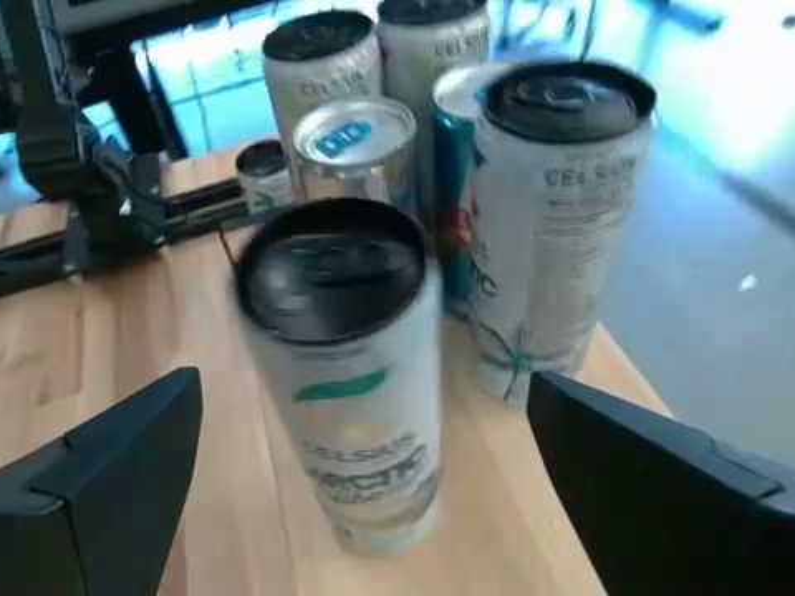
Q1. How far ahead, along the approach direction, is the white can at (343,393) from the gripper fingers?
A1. Roughly 2.9 cm.

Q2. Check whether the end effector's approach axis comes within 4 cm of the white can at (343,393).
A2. yes

